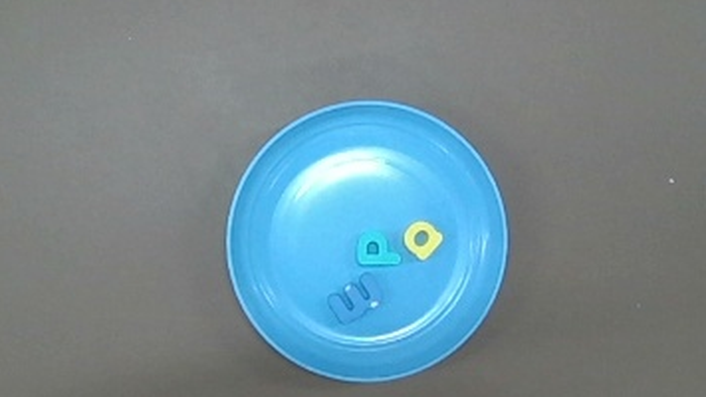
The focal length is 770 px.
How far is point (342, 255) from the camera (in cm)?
55.5
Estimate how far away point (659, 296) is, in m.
0.57
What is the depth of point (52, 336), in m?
0.56
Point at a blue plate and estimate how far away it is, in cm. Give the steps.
Location: (365, 225)
Edge pixels: (243, 303), (491, 179)
Apparent size = sqrt((491 - 243)^2 + (303 - 179)^2) = 277 px
True size ≈ 19.5 cm
Distance from the camera = focal length * true size / apparent size = 770 * 19.5 / 277 = 54.2 cm
